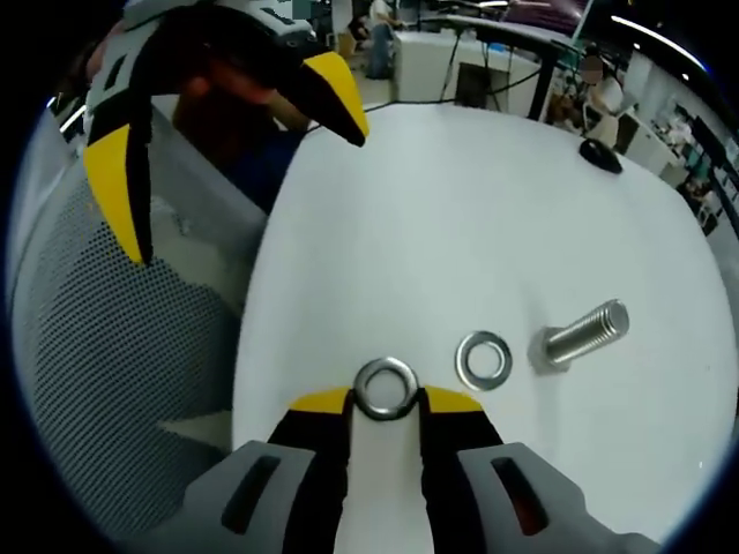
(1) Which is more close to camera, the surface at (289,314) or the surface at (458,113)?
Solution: surface at (289,314)
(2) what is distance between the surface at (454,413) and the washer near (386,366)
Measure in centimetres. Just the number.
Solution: 5.7
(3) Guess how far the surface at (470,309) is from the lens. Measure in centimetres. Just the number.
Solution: 14.6
